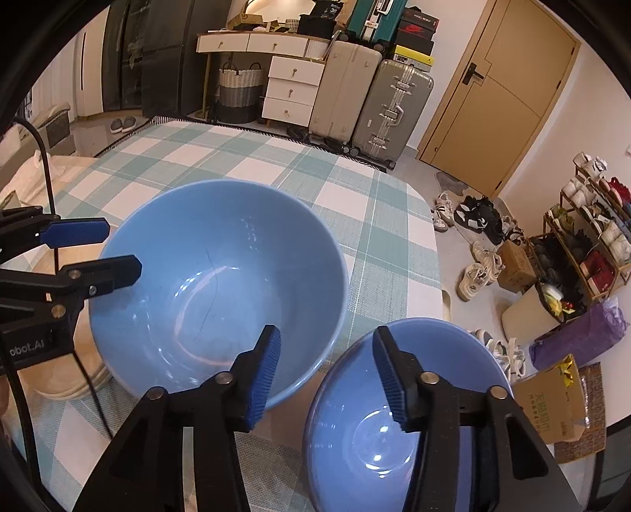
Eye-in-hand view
Quick one: depth of pixel (468,325) (centimeters)? Number only.
102.6
Please tell me the depth of pixel (322,343) as seen from the camera. I need it in centimeters. Number only.
15.0
Could you estimate how far pixel (309,174) is from the camera (centimeters)? Number only.
45.4
For my depth test, please say which of pixel (294,401) and pixel (346,378) is the farther object.
pixel (294,401)
Any idea how far pixel (346,378) is from pixel (298,363) (centimeters)? Number only.
3.4
Say how far pixel (322,343) is from pixel (141,310). I need it in centimeters. Number only.
15.8
Please verify whether the lens is less than 40cm from pixel (141,310).
yes
